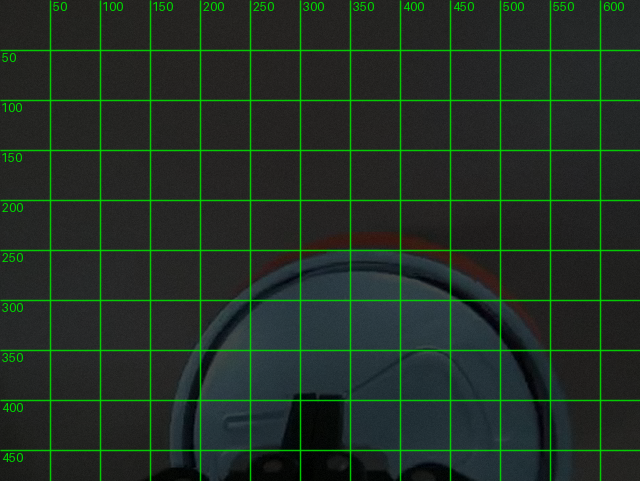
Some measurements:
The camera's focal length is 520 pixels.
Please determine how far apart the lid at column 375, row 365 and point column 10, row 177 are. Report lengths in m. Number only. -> 0.401
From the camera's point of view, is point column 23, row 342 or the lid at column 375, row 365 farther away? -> point column 23, row 342
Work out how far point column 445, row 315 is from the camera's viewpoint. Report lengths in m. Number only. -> 0.204
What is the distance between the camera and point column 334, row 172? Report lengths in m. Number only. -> 0.420
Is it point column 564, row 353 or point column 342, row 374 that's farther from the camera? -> point column 564, row 353
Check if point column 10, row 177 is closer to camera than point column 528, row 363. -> No
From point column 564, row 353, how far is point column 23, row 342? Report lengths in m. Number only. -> 0.448
